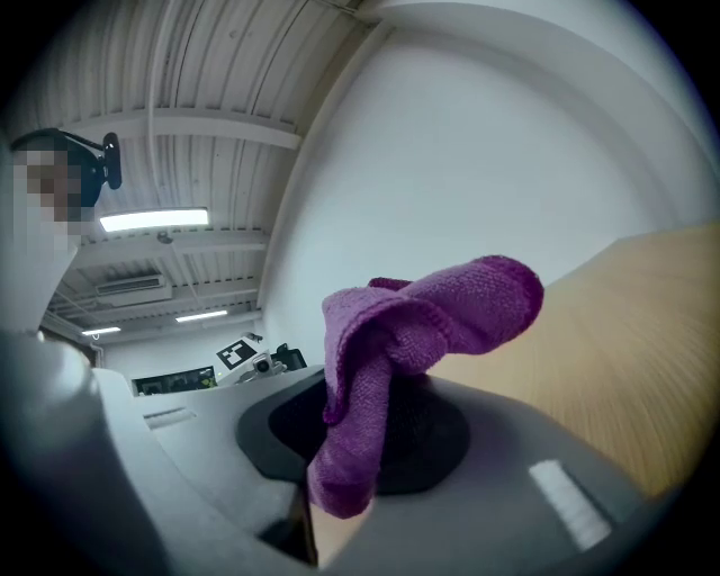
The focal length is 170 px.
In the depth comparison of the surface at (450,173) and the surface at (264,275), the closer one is the surface at (450,173).
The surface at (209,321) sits 3.42 meters from the camera.
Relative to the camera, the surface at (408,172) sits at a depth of 0.77 meters.
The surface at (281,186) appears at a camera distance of 1.80 meters.
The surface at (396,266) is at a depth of 0.95 meters.
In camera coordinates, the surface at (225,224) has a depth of 2.10 meters.
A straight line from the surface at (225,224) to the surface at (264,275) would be 1.19 meters long.
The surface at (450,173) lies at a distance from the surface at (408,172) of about 0.23 meters.
